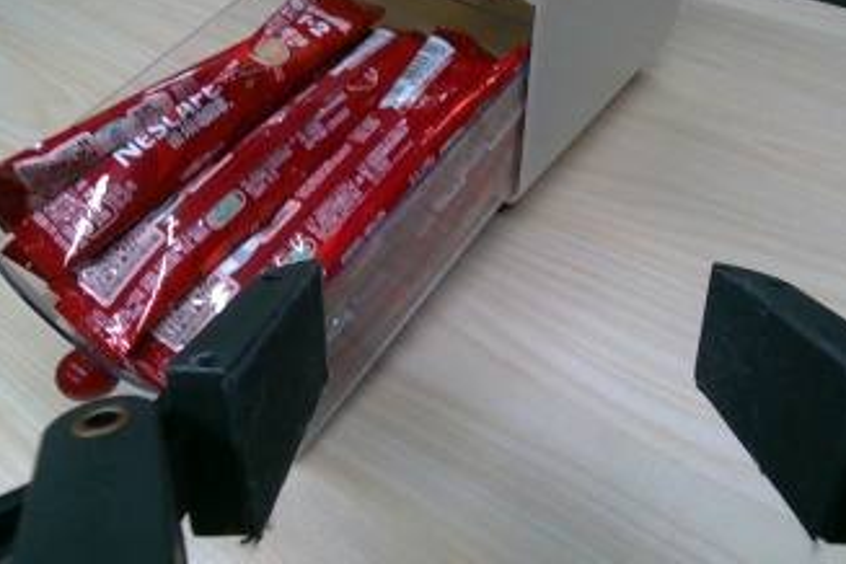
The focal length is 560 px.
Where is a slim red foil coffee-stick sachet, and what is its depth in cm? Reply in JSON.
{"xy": [148, 169], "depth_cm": 17.6}
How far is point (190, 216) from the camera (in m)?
0.157
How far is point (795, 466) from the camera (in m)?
0.075
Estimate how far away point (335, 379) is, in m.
0.179
